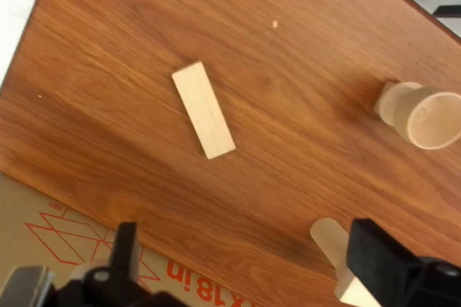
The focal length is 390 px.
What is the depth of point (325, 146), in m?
0.392
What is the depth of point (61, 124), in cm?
38.9
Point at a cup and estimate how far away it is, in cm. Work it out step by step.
Position in the image: (427, 113)
Opposite edges: (414, 144), (429, 87)
Apparent size = sqrt((429 - 414)^2 + (144 - 87)^2) = 59 px
Real size ≈ 4.5 cm
Distance = focal length * real size / apparent size = 390 * 4.5 / 59 = 29.7 cm
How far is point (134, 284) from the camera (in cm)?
11.1
